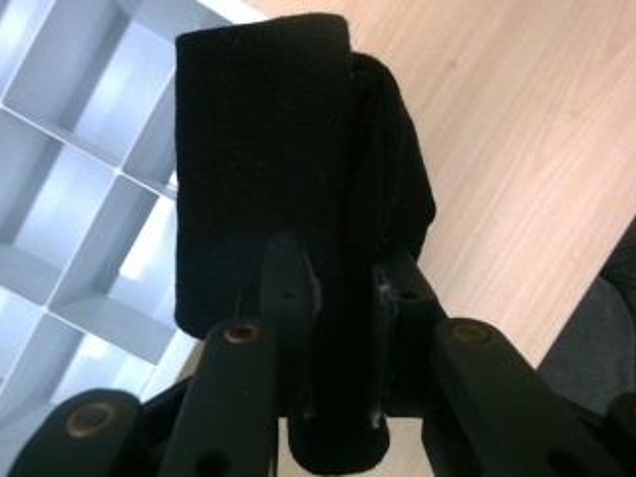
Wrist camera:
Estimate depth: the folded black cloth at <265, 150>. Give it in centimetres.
9.6 centimetres
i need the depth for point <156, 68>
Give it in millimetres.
236 millimetres
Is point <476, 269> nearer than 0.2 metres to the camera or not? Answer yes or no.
no
